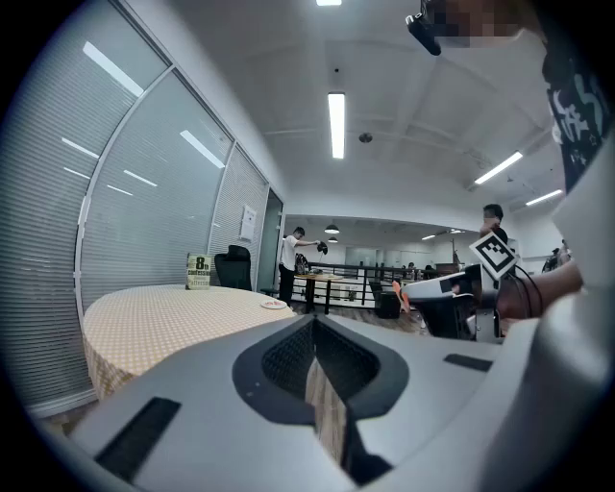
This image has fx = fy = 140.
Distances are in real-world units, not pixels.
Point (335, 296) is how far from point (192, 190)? 331 cm
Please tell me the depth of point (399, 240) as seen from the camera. 406 cm
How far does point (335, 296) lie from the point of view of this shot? 334 cm
